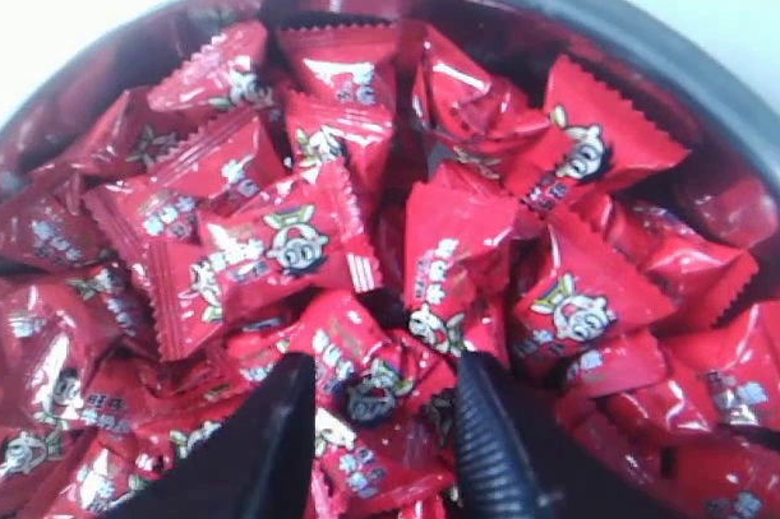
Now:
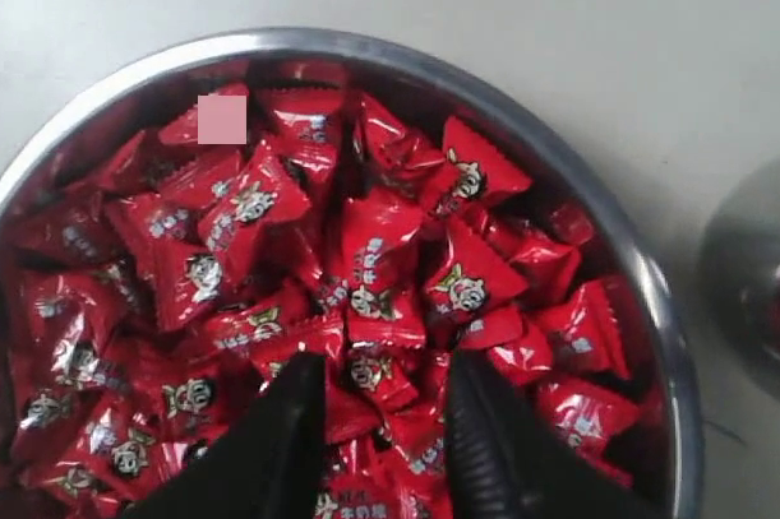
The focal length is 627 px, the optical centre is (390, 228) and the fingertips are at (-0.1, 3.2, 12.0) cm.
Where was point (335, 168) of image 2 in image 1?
[389, 140]
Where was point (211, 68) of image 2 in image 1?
[216, 0]
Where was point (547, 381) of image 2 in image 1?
[697, 444]
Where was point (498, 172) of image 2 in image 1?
[632, 140]
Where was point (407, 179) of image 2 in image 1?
[492, 152]
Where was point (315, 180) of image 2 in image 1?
[363, 158]
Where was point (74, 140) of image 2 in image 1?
[43, 107]
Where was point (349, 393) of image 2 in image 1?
[411, 444]
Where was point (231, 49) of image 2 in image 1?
out of view
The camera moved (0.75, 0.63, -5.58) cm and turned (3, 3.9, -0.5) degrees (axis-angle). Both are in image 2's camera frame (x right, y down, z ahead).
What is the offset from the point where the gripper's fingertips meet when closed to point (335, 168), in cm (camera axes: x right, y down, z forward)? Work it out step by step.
Match in image 1: (389, 140)
Lens distortion: small
Without the rotation = (389, 140) rotated by (-3, -3.9, 0.5) degrees = (347, 173)
Disparity in x = 347 - 335 = 12 px
Pixels from centre = 347 - 390 = -43 px
Depth = (focal length · move right - pixels from centre · move ahead) / disparity = (627 · 0.75 - (-43) · (-5.58)) / 12 = (470.25 - 239.94) / 12 = 230.31 / 12 = 19.2 cm
Right of the camera = (x - centre x) · depth / focal length = (335 - 390) · 19.2 / 627 = -1.7 cm
Down from the camera = (y - centre y) · depth / focal length = (168 - 228) · 19.2 / 627 = -1.8 cm
From the fingertips = (right, down, depth) - fingertips = (-1.7, -1.8, 19.2) - (-0.1, 3.2, 12.0) = (-1.6, -5.0, 7.2) cm
Is that point where the fingertips would close? no
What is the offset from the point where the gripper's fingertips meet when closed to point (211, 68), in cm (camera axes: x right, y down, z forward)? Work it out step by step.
Match in image 1: (216, 0)
Lens distortion: small
Without the rotation = (216, 0) rotated by (-3, -3.9, 0.5) degrees = (174, 30)
Disparity in y = 30 - 68 = -38 px
Pixels from centre = 30 - 228 = -198 px
Depth = (focal length · move down - pixels from centre · move ahead) / disparity = (627 · 0.63 - (-198) · (-5.58)) / (-38) = (395.01 - 1104.84) / (-38) = -709.83 / (-38) = 18.7 cm
Right of the camera = (x - centre x) · depth / focal length = (211 - 390) · 18.7 / 627 = -5.3 cm
Down from the camera = (y - centre y) · depth / focal length = (68 - 228) · 18.7 / 627 = -4.8 cm
From the fingertips = (right, down, depth) - fingertips = (-5.3, -4.8, 18.7) - (-0.1, 3.2, 12.0) = (-5.2, -8.0, 6.7) cm
Is that point where the fingertips would close? no
